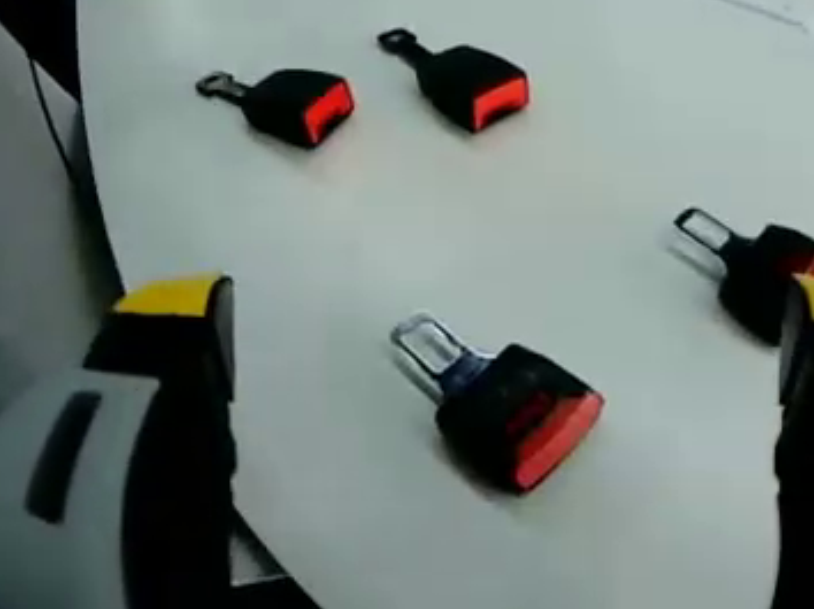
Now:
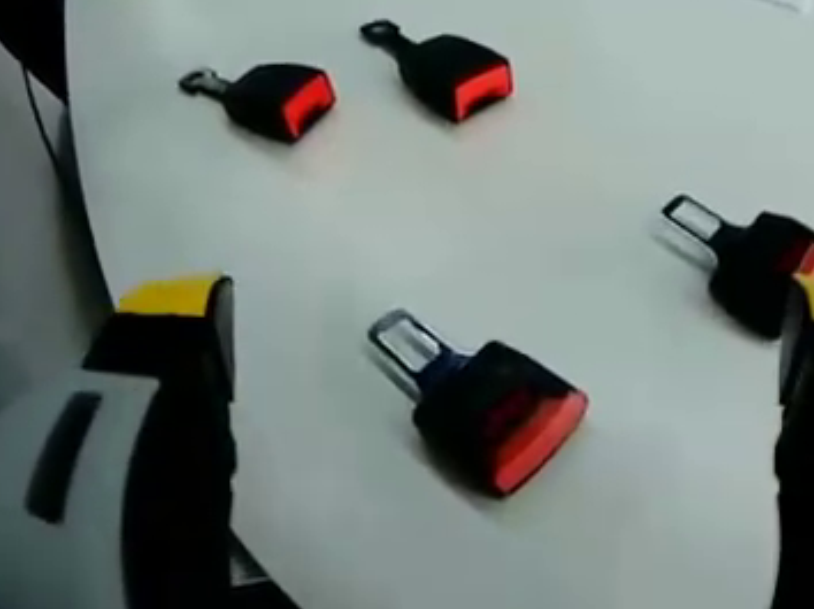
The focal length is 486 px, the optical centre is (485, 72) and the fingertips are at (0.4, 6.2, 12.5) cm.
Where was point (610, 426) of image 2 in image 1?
[622, 428]
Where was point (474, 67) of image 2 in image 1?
[492, 79]
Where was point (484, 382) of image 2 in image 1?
[504, 384]
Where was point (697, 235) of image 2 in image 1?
[708, 246]
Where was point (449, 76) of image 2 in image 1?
[468, 87]
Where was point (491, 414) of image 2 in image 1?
[511, 414]
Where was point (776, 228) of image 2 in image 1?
[781, 239]
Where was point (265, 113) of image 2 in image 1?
[285, 118]
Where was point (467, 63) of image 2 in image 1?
[485, 74]
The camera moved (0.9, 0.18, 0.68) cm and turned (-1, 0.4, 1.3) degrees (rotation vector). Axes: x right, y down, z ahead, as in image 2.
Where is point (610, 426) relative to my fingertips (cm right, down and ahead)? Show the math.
In image 1: (622, 428)
Lens distortion: too large to triangulate
Estimated depth ≈ 14.3 cm
Right of the camera ≈ 4.7 cm
Down from the camera ≈ 13.4 cm
Offset = (right, down, depth) - fingertips = (4.7, 13.4, 14.3) - (0.4, 6.2, 12.5) = (4.3, 7.2, 1.8) cm
If I closed now, would that point be between the fingertips? no
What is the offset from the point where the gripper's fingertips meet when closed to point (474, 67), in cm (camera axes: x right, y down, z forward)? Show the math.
In image 1: (492, 79)
Lens distortion: too large to triangulate
Estimated depth ≈ 30.0 cm
Right of the camera = (x - centre x) · depth / focal length = (474 - 485) · 30.0 / 486 = -0.7 cm
Down from the camera = (y - centre y) · depth / focal length = (67 - 72) · 30.0 / 486 = -0.3 cm
Offset = (right, down, depth) - fingertips = (-0.7, -0.3, 30.0) - (0.4, 6.2, 12.5) = (-1.1, -6.5, 17.5) cm
If I closed now, would that point be between the fingertips? no
